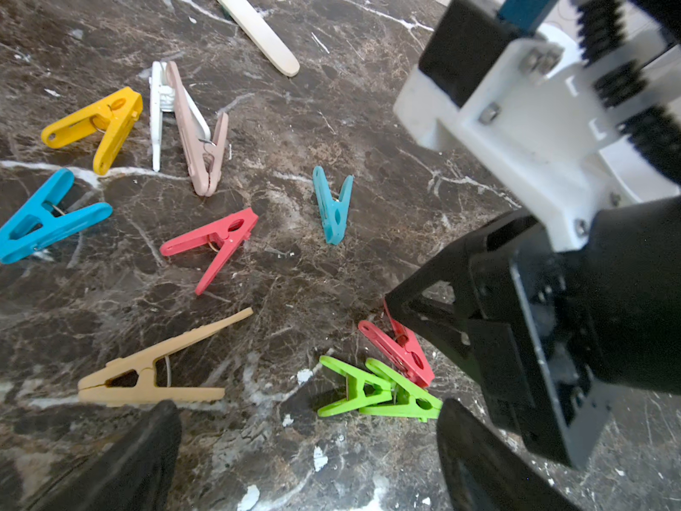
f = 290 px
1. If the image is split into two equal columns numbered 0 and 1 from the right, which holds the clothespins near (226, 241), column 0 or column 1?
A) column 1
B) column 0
A)
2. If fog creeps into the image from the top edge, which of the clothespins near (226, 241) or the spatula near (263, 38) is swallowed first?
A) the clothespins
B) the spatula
B)
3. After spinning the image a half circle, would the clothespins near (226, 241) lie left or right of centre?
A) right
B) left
A)
